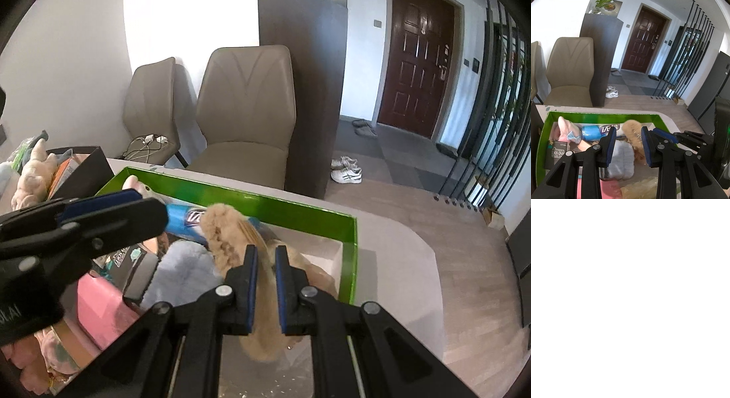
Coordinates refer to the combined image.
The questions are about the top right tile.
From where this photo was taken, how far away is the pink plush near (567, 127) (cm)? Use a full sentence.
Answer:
The distance between the lens and the pink plush near (567, 127) is 14.7cm.
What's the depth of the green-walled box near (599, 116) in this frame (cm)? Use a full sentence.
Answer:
Seen from the camera, the green-walled box near (599, 116) lies at a depth of 19.8cm.
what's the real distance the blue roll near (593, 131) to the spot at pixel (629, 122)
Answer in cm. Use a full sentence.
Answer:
In the real scene, the blue roll near (593, 131) and the spot at pixel (629, 122) are separated by 8.1cm, point to point.
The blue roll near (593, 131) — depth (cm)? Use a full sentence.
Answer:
By my estimate, the blue roll near (593, 131) is 18.5cm from the camera.
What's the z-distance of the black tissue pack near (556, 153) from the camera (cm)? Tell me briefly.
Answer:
The black tissue pack near (556, 153) sits 11.3cm from the camera.
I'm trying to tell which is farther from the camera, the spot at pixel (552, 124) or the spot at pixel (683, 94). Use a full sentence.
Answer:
Between the spot at pixel (552, 124) and the spot at pixel (683, 94), the object deeper in the scene is the spot at pixel (683, 94).
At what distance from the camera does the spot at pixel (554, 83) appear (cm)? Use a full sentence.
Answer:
The spot at pixel (554, 83) appears at a camera distance of 67.3cm.
